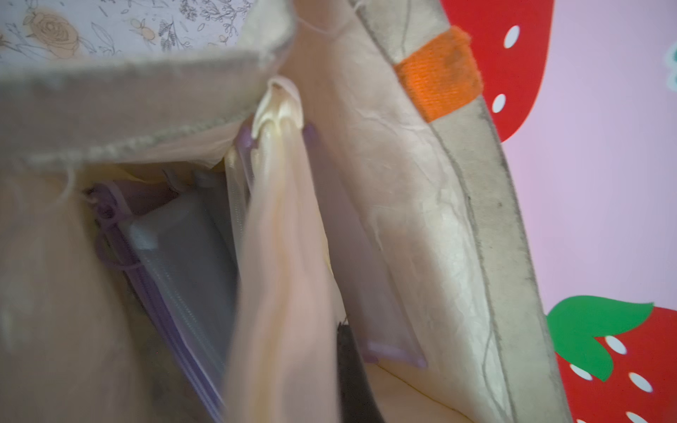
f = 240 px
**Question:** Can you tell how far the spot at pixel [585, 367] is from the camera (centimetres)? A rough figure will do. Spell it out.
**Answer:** Twenty-two centimetres.

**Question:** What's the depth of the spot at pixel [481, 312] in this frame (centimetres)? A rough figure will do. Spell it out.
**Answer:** Seventeen centimetres.

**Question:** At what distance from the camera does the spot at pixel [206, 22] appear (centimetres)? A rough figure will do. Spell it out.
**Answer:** Twenty-eight centimetres.

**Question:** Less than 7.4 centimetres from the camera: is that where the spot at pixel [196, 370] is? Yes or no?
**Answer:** No.

